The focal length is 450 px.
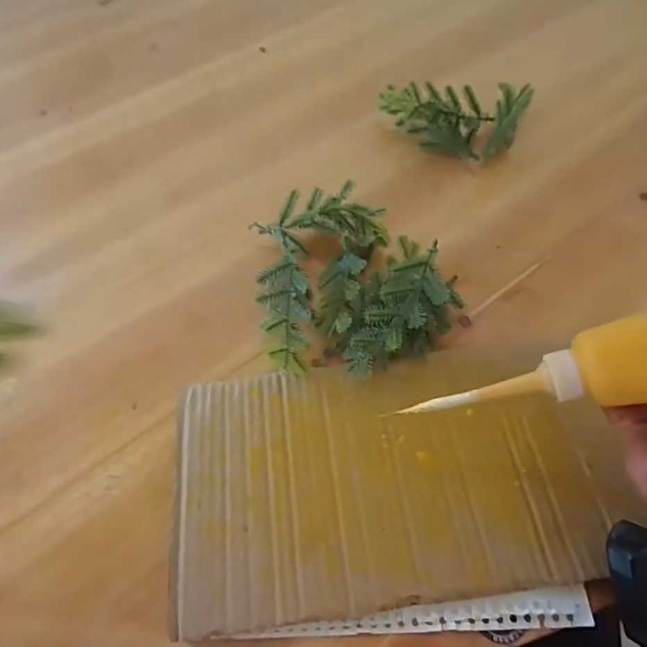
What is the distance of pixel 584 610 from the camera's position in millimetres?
272

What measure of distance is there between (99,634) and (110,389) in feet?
0.543

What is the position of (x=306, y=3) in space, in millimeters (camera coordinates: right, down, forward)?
(-26, -483, 677)

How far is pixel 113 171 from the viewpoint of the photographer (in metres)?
0.493

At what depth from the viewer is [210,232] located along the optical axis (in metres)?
0.446

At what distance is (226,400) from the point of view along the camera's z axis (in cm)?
34.6

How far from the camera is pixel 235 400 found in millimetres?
345

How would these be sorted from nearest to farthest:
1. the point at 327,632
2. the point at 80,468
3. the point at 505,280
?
the point at 327,632
the point at 80,468
the point at 505,280

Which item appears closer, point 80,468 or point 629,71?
point 80,468

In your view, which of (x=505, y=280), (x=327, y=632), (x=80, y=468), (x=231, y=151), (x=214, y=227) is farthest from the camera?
(x=231, y=151)

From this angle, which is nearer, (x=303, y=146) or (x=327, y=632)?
(x=327, y=632)

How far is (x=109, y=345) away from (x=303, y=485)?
20.5 centimetres

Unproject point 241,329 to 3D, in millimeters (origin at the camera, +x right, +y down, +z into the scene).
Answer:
(-70, 5, 384)

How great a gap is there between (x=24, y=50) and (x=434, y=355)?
28.62 inches

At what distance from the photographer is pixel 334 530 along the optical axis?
295 mm

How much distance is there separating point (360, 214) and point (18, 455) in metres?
0.333

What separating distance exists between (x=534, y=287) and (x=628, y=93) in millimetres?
306

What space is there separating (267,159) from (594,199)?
1.131 feet

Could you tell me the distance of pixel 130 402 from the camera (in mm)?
354

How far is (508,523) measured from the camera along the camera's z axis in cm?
29.3

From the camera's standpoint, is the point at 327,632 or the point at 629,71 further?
the point at 629,71

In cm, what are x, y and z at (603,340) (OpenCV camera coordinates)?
(15.6, 0.9, 25.0)

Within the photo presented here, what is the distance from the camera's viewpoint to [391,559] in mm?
284
